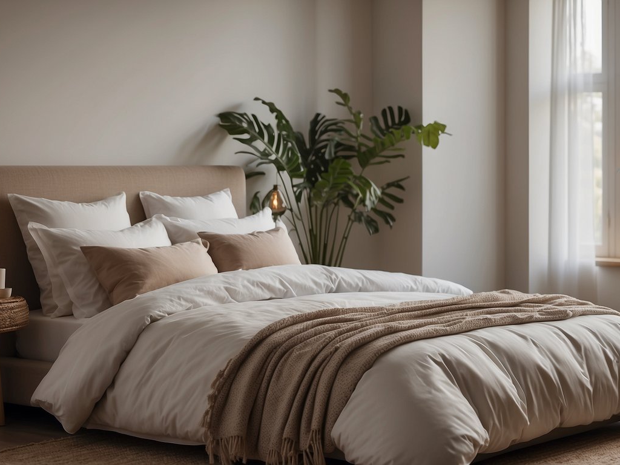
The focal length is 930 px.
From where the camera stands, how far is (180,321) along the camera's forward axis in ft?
11.4

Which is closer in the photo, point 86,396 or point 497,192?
point 86,396

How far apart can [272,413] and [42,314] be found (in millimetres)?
1680

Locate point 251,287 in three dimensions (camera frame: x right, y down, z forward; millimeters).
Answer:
(-253, 240, 4001)

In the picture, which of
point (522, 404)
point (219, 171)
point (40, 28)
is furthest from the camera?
point (219, 171)

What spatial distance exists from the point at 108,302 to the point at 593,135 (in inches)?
159

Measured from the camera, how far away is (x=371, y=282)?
4434mm

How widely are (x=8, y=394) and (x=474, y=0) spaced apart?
4306mm

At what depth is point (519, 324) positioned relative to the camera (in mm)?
3592

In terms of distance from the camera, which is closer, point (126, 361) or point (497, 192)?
point (126, 361)

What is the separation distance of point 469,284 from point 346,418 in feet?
12.9

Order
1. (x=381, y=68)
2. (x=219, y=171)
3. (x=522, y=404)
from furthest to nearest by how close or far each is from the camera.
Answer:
1. (x=381, y=68)
2. (x=219, y=171)
3. (x=522, y=404)

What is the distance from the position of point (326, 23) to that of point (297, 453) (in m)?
4.07

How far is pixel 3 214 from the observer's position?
4287mm

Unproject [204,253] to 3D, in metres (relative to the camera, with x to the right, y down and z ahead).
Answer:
(-0.50, 0.10, 4.39)

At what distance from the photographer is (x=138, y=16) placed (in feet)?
17.0

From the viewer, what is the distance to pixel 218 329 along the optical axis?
3350mm

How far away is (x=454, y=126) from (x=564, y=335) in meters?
3.16

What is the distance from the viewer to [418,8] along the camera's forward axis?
6.28 metres

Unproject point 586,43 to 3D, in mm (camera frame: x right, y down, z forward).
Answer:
(1977, -1354, 6650)

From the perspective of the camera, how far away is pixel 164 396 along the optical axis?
10.9 feet

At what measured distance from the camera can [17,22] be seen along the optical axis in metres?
4.53

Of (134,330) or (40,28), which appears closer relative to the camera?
(134,330)
